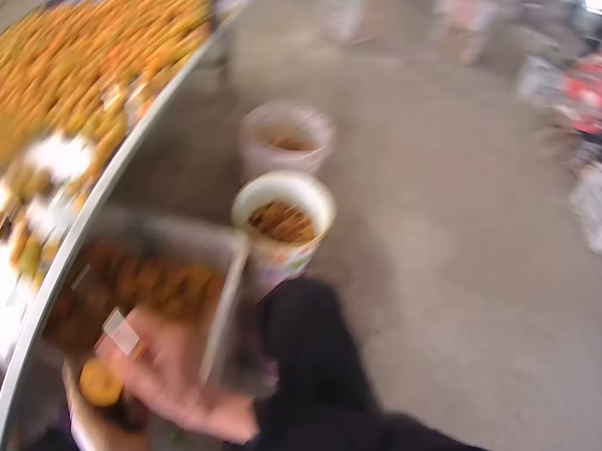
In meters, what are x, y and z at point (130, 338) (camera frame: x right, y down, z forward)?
(-0.139, 0.092, 0.260)

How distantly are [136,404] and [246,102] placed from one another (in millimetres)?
1374

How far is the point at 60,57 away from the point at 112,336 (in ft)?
3.228

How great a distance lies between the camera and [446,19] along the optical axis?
2.178 meters

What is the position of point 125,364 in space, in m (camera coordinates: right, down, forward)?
(-0.148, 0.116, 0.260)

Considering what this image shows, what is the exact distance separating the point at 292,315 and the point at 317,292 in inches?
1.94

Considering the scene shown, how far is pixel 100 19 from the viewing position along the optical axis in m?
0.981

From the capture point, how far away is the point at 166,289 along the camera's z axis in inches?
29.94

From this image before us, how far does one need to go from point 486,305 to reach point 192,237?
36.21 inches

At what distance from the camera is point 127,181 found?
1129mm

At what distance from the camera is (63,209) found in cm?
57.7

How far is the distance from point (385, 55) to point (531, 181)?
113.6cm

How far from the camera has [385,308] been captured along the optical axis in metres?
0.982

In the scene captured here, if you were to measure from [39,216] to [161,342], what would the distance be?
1.561 feet

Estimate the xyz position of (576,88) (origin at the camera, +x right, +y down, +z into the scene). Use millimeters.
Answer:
(1488, -757, 1425)

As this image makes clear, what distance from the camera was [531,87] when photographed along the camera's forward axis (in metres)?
1.863

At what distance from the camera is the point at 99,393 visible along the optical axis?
277 millimetres

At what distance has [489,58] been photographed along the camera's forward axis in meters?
2.136
